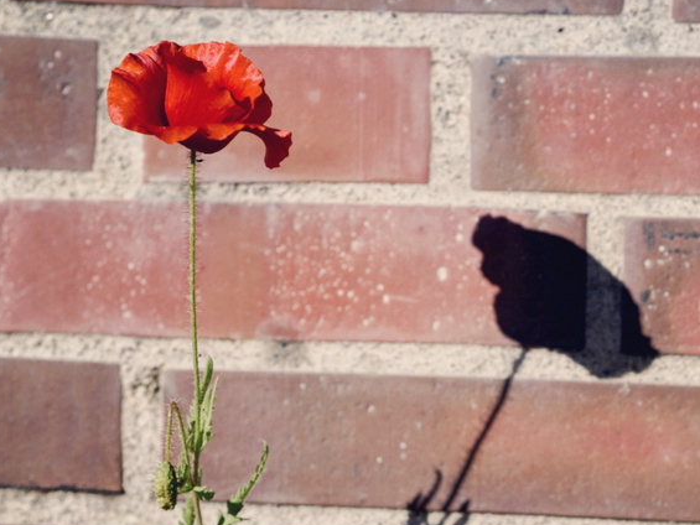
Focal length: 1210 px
What's the camera's distance to the green flower stem at [193, 464]?
A: 44.3 centimeters
B: 26.5 centimeters
A: 44.3 centimeters
How far is the green flower stem at [193, 464] from the red poppy flower at [195, 98]?
A: 6.8 centimeters
B: 13.0 centimeters
C: 3.5 centimeters
B: 13.0 centimeters
depth from camera for the red poppy flower
A: 84.5 centimeters
B: 39.8 centimeters
B: 39.8 centimeters
From the viewpoint of this shot, is the surface at [592, 244] under 80 centimeters away?
A: Yes
B: No
A: Yes
i need the depth for the surface at [675, 472]
A: 31.4 centimeters
B: 49.0 centimeters
B: 49.0 centimeters
